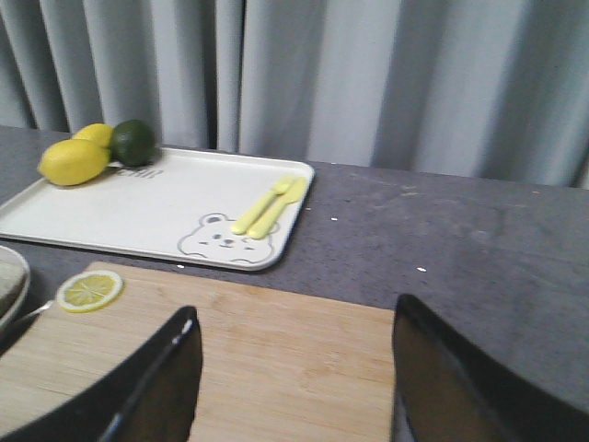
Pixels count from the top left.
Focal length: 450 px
Is the straight-line distance from the robot's fingertips to the wooden cutting board near (x=297, y=368) more than 6 inches? Answer in JSON.
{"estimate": true}
Image-space vertical direction of the lemon near (x=88, y=290) relative to the wooden cutting board near (x=297, y=368): up or down? Answer in JSON.
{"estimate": "up"}
To end up at the wooden cutting board near (x=297, y=368), should the lemon near (x=88, y=290) be nudged left or right? Answer in JSON.
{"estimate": "right"}
Does a forward move of 20 inches leave the gripper's fingertips short of the lemon near (x=88, y=290)? Answer in JSON.
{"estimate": false}
